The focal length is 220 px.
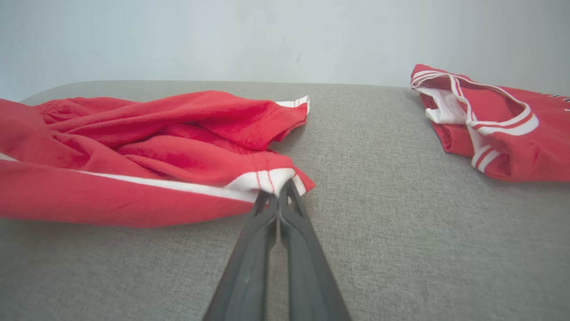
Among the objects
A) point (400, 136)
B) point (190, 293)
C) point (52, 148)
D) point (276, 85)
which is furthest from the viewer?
point (276, 85)

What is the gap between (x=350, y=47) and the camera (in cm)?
46.2

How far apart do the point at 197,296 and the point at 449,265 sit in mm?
153

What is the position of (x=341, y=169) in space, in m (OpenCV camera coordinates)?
(0.048, -0.006, 0.191)

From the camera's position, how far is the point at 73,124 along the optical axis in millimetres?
177

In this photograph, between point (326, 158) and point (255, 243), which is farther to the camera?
point (326, 158)

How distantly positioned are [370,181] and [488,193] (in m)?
0.09

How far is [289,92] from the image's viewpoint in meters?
0.34

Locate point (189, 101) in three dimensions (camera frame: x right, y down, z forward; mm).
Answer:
(-94, -73, 210)

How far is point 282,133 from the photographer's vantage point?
0.643 feet

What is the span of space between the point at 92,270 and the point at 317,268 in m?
0.17

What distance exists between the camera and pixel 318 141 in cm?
22.3

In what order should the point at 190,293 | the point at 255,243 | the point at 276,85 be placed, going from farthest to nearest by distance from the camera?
1. the point at 276,85
2. the point at 190,293
3. the point at 255,243

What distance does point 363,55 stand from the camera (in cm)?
46.5

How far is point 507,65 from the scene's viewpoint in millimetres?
416

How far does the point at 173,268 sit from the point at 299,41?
498 mm

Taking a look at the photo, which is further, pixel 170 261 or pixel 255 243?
pixel 170 261

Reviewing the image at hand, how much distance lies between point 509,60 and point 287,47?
45.1 cm

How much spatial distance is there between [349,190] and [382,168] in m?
0.04

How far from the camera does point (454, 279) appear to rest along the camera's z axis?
0.409 feet

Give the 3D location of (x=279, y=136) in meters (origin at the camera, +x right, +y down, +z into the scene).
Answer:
(-0.006, -0.037, 0.198)

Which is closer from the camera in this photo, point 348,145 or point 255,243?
point 255,243

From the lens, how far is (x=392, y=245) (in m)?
0.14
